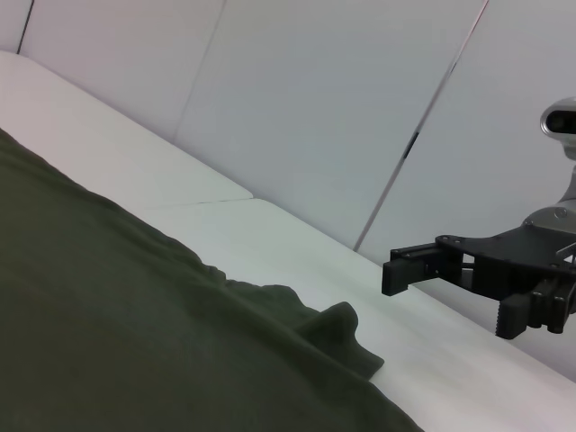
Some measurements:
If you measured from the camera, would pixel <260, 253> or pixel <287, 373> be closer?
Pixel <287, 373>.
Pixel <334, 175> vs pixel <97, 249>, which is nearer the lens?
Pixel <97, 249>.
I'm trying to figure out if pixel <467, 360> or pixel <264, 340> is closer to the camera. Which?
Pixel <264, 340>.
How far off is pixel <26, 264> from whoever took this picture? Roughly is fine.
16 inches.
